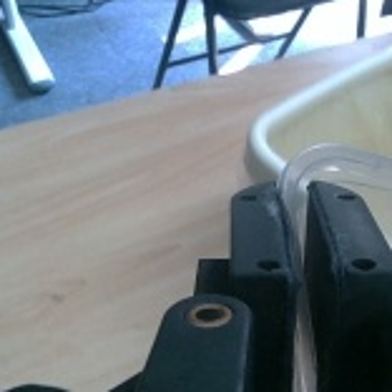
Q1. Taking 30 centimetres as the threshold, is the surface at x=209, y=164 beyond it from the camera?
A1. Yes

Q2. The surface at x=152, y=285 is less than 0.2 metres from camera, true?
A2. No

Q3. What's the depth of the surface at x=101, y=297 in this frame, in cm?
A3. ~37.6 centimetres

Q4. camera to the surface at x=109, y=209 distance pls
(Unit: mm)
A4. ~436 millimetres

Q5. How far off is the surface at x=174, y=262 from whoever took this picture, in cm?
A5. ~39.6 centimetres

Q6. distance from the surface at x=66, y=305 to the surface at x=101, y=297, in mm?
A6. ~23 millimetres

